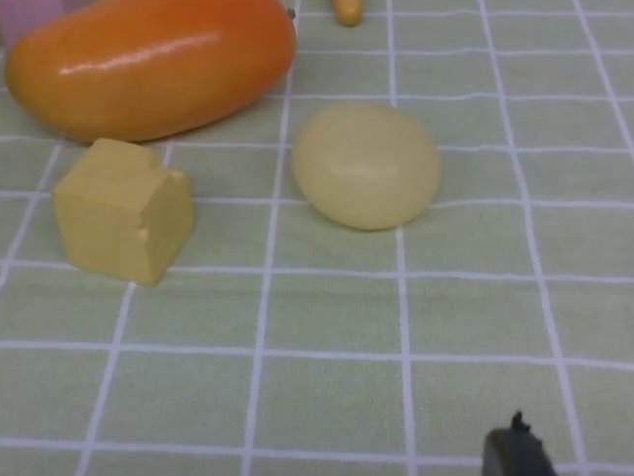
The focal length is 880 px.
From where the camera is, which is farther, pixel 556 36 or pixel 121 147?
pixel 556 36

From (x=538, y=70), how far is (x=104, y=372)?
9.92 inches

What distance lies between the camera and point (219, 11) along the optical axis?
0.36 metres

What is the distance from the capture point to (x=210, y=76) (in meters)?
0.36

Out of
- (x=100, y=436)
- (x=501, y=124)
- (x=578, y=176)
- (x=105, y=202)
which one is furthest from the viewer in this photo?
(x=501, y=124)

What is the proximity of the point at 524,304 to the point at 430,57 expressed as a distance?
16.9cm

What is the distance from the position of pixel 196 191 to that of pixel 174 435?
0.395 ft

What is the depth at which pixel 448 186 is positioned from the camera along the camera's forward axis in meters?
0.36

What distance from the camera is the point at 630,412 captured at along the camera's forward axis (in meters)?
0.27

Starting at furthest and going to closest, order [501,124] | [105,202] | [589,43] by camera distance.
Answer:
[589,43], [501,124], [105,202]

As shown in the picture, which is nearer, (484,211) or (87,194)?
(87,194)

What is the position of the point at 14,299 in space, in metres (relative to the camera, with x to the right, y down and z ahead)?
(-0.107, 0.022, 0.308)

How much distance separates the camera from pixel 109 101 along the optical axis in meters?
0.35

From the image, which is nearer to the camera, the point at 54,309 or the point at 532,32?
the point at 54,309

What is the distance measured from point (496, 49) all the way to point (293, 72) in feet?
0.33

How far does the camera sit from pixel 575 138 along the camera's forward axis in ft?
1.25

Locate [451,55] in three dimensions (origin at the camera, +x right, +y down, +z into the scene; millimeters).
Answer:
(64, -87, 435)

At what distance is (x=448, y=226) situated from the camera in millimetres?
339

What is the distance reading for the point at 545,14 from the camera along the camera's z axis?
0.47 metres

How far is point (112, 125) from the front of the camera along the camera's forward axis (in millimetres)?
361

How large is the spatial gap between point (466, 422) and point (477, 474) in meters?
0.02

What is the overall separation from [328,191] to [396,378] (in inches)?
3.07

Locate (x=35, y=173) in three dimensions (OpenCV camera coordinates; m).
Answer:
(-0.117, -0.027, 0.365)
